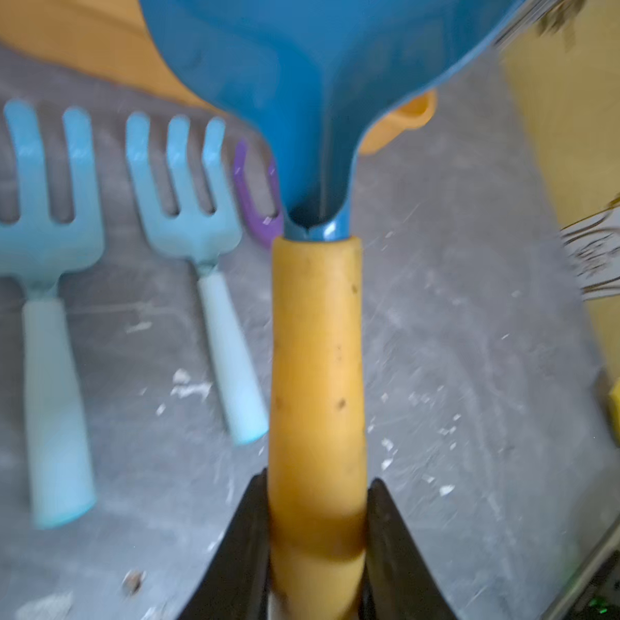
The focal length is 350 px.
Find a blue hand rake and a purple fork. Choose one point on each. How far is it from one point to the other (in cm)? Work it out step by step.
Blue hand rake: at (34, 248), depth ≈ 19.3 cm
Purple fork: at (265, 227), depth ≈ 27.2 cm
Difference across the image ≈ 12.1 cm
Depth difference = 27.2 − 19.3 = 7.9 cm
Total distance = √(difference across the image² + depth difference²) = √(12.1² + 7.9²) = 14.5 cm
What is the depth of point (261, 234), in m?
0.27
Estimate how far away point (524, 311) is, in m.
0.44
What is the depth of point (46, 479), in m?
0.16
